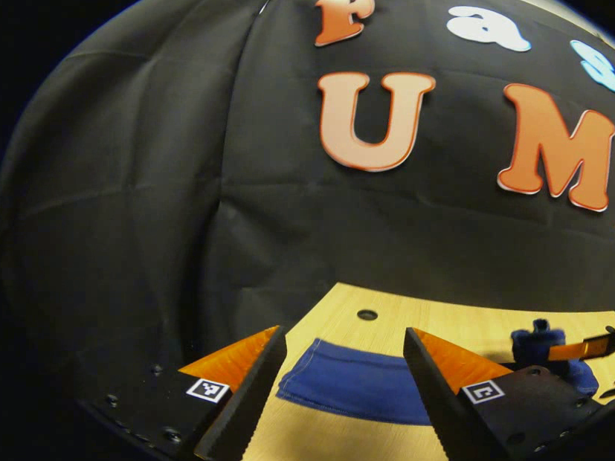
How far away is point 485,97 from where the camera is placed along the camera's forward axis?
1.204 ft

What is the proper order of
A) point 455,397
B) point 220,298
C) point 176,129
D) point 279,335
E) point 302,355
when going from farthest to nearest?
1. point 220,298
2. point 176,129
3. point 302,355
4. point 279,335
5. point 455,397

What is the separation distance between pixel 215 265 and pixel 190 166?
1.232 ft

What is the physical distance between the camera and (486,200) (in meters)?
0.457

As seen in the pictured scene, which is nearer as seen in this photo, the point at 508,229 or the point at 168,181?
the point at 508,229

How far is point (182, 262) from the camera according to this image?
651 mm

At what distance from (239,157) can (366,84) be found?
453 mm

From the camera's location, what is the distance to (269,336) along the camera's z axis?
132mm

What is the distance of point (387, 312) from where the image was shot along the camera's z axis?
57.8 centimetres

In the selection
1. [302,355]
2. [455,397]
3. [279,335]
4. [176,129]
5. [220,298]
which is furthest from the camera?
[220,298]

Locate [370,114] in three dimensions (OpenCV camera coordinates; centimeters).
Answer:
(15.0, -33.8, 52.7)

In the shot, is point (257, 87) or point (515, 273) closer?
point (515, 273)

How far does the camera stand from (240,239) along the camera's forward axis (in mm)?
773

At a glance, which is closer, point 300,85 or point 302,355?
point 302,355

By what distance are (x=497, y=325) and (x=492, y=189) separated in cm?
42.2

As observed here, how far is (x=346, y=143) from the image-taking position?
57.8cm

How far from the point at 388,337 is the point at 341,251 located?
1.036ft

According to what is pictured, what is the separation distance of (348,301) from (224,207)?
1.678ft

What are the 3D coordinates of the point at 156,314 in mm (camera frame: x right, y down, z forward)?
(-466, 275, 568)

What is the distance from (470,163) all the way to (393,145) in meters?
0.199

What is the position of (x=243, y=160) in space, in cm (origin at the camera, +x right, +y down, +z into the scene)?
(-20.8, -24.6, 70.6)

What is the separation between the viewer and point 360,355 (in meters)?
0.412

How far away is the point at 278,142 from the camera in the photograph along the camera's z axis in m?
0.647
